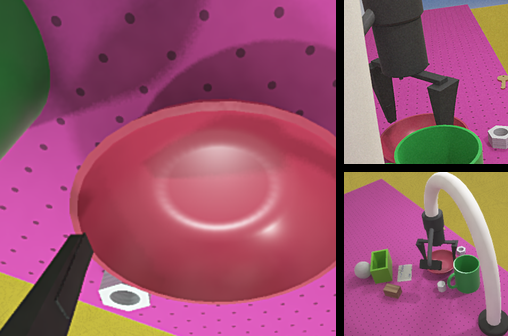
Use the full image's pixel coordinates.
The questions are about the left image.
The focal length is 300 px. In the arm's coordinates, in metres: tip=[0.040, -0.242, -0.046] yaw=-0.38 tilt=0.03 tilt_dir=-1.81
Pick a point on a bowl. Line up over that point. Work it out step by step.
Bowl: pixel (220, 201)
Where the gripper would land: (217, 174)
Gap right in the picture ≈ 0.001 m
Gap up in the picture ≈ -0.019 m
Picture right, in the arm's axes = (cos(yaw), sin(yaw)) = (cos(-0.38), sin(-0.38)) = (0.929, -0.371)
Picture up, in the arm's axes = (-sin(yaw), cos(yaw)) = (0.371, 0.929)
Move = gap right · picture right + gap up · picture up = 0.001 · (0.929, -0.371) + (-0.019) · (0.371, 0.929) = (-0.006, -0.018) m
Goal = tip + move = (0.040, -0.242) + (-0.006, -0.018) = (0.034, -0.260) m
Length of the move = √((-0.006)² + (-0.018)²) = 0.019 m
Lined up already (within 0.02 m)? 0.019 < 0.02, so yes
